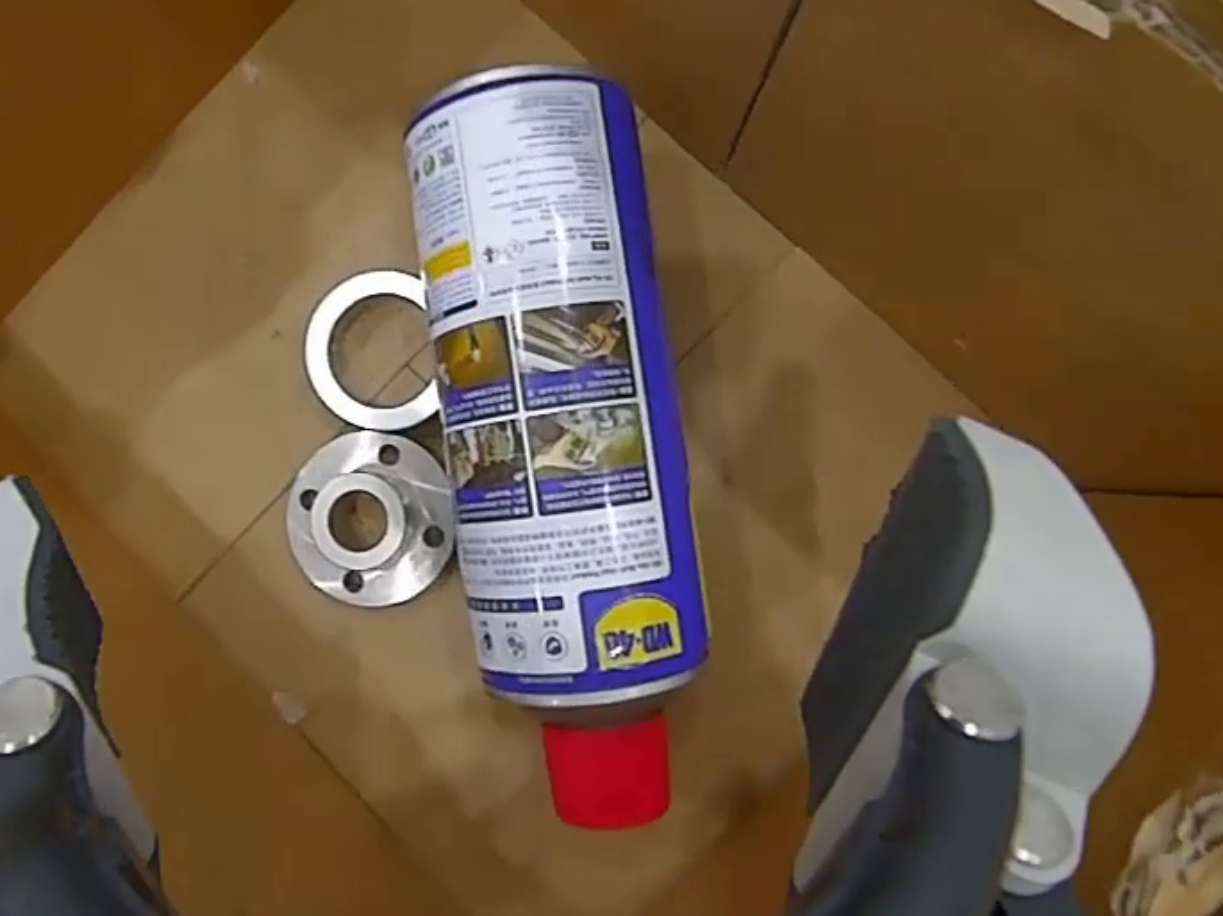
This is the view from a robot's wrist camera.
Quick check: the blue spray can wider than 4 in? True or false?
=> False.
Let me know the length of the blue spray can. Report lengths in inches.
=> 7.4
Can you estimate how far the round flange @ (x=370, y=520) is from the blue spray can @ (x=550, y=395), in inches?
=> 4.1
